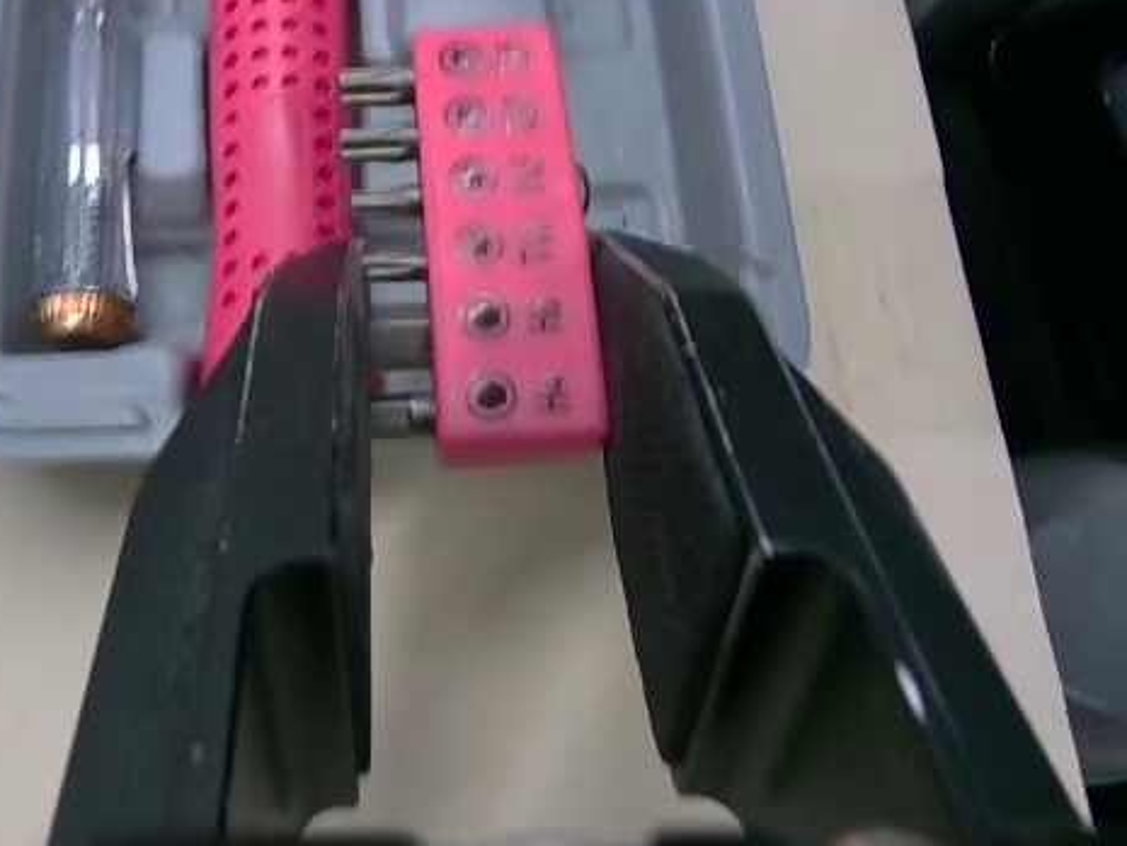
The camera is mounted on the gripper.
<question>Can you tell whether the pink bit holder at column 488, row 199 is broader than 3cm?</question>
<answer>Nope</answer>
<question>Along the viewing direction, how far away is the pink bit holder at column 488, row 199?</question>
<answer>About 95mm</answer>
